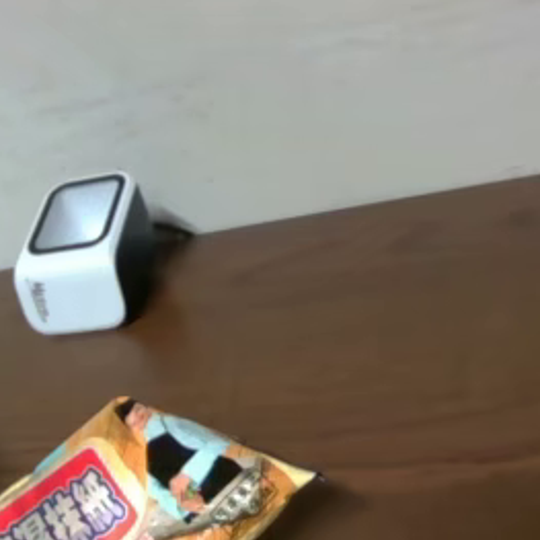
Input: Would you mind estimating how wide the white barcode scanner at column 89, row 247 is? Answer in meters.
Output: 0.118
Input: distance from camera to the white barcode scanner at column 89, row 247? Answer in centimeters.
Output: 50.3
